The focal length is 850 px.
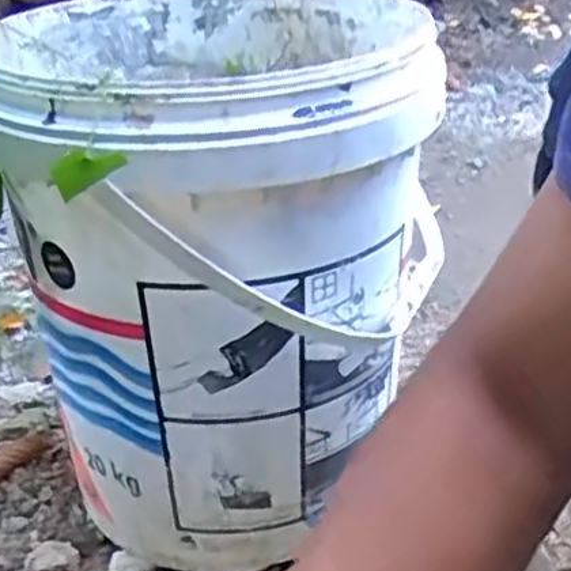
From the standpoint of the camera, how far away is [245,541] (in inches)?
23.87

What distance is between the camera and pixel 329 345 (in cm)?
54.5

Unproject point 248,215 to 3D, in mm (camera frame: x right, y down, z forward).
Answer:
(-21, -39, 484)

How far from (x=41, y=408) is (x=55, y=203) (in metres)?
0.38

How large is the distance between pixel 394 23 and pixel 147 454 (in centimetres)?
35.3

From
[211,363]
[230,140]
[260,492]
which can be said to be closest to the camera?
[230,140]

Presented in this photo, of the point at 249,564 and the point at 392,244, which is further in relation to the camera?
the point at 249,564

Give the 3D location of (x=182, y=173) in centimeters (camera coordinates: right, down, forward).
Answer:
(-5.3, -5.8, 44.6)

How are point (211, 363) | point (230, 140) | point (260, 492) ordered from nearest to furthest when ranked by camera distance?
1. point (230, 140)
2. point (211, 363)
3. point (260, 492)

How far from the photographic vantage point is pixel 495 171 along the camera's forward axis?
127.0 centimetres

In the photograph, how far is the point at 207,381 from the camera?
0.53 metres

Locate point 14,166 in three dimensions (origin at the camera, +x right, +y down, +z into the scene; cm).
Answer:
(-15.4, -6.7, 48.2)

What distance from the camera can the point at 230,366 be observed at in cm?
52.6

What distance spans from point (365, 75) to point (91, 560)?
42.1cm

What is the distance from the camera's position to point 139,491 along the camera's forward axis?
0.59 m

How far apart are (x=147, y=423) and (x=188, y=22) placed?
33.3cm

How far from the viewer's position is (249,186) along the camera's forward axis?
1.520 ft

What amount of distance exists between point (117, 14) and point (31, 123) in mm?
244

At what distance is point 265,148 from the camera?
0.45 meters

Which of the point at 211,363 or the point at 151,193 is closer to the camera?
the point at 151,193

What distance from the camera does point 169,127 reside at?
1.447ft

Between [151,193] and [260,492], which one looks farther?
[260,492]

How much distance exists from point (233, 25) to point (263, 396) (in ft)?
1.04
